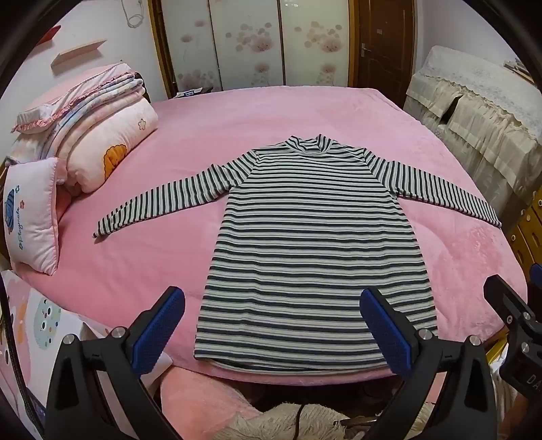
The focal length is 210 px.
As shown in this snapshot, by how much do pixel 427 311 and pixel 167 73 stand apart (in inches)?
123.75

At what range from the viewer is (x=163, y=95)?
6.599 ft

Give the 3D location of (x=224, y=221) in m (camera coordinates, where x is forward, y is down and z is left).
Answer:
(0.474, -0.018, 0.105)

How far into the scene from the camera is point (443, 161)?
604mm

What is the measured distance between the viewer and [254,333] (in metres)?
0.311

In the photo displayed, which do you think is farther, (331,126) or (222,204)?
(331,126)

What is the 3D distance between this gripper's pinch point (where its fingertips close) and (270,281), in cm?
25.0

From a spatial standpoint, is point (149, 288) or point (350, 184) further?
point (350, 184)

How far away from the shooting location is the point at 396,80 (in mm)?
2220

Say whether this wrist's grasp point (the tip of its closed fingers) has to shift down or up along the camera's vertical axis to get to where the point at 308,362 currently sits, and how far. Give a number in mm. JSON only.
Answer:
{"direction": "down", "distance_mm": 180}

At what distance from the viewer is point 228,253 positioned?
0.415 meters

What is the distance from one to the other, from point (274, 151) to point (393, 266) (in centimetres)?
49.4

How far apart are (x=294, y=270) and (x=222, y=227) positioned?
190 mm

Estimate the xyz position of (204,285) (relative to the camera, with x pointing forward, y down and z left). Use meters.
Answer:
(0.376, 0.108, 0.125)

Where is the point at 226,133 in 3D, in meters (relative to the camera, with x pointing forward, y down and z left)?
(0.841, -0.423, 0.195)

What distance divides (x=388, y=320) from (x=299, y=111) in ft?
3.681

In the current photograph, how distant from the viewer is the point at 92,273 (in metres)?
0.406

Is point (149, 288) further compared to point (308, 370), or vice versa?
point (149, 288)

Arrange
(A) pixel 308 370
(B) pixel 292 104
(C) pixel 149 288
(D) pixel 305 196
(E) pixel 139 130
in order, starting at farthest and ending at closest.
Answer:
(B) pixel 292 104
(E) pixel 139 130
(D) pixel 305 196
(C) pixel 149 288
(A) pixel 308 370

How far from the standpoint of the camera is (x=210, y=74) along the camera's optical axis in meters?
1.973

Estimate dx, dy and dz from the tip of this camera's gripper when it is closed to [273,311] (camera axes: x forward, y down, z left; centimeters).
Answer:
(20.4, 10.3, -0.5)

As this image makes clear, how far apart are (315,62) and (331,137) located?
1.897m

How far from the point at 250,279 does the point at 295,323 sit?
11.7cm

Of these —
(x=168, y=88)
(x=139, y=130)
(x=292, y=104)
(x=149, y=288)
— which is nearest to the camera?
(x=149, y=288)

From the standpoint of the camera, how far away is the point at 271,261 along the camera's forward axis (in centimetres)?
40.1

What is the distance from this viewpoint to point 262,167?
603mm

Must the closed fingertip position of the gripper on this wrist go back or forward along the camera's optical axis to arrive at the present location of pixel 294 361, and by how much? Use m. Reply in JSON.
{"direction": "forward", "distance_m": 0.156}
